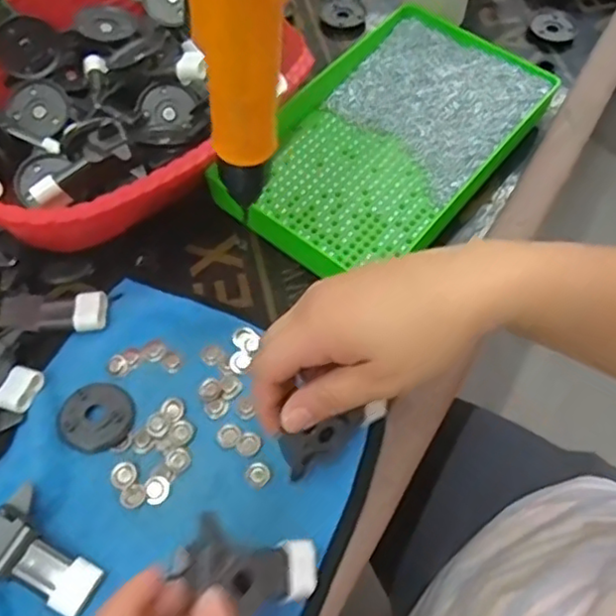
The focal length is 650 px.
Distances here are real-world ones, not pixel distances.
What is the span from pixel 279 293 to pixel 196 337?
62 mm

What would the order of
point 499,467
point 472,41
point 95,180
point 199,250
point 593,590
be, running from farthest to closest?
point 499,467
point 472,41
point 199,250
point 95,180
point 593,590

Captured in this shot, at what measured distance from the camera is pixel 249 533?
351 millimetres

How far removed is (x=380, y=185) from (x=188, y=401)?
0.20m

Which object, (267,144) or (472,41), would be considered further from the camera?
(472,41)

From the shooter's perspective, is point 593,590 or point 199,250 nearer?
point 593,590

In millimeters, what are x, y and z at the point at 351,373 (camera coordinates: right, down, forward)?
(20, 30, 301)

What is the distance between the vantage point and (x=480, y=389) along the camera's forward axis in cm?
62.6

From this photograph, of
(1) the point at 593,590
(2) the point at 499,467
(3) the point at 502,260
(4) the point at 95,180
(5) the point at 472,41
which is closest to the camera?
(3) the point at 502,260

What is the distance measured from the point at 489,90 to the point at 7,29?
1.116 feet

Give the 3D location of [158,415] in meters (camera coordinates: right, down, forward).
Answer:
(-0.088, 0.063, 0.390)

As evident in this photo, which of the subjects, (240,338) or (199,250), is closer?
(240,338)

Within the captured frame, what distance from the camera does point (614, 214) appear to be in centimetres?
160.9

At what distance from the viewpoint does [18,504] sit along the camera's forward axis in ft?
1.16

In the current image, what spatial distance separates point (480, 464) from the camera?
60.7 centimetres

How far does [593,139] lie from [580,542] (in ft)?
4.43

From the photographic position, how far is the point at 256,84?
11.29 inches

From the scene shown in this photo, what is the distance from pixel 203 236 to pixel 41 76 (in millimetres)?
151

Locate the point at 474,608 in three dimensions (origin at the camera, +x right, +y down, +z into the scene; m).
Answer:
(0.092, 0.166, 0.362)

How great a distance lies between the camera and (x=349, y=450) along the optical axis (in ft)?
1.20

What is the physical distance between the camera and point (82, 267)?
44.8 centimetres

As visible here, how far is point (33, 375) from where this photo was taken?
1.275 ft

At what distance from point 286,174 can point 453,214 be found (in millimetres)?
125
